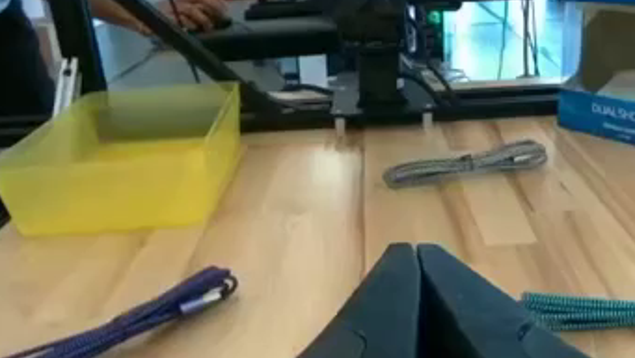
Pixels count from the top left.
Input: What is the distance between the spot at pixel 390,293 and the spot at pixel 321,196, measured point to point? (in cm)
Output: About 49.5 centimetres, straight-line.
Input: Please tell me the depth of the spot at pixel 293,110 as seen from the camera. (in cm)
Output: Estimated at 76.4 centimetres.
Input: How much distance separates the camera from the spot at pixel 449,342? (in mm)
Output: 77 millimetres, roughly.
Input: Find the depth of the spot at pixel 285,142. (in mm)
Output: Roughly 729 millimetres from the viewpoint.
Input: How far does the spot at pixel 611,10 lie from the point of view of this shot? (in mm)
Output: About 610 millimetres from the camera.
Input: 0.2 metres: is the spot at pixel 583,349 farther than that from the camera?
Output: yes
